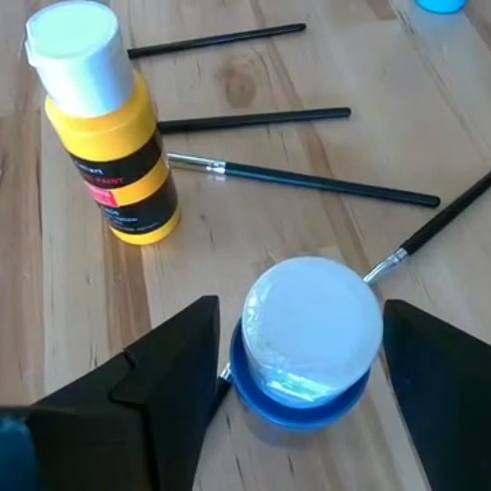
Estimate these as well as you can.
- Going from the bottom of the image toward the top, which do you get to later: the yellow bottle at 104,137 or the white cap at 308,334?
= the yellow bottle
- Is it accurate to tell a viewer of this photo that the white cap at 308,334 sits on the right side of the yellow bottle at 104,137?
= yes
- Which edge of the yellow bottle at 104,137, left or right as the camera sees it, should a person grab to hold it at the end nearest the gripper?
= right
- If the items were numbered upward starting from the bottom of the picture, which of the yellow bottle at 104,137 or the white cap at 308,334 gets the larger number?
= the yellow bottle
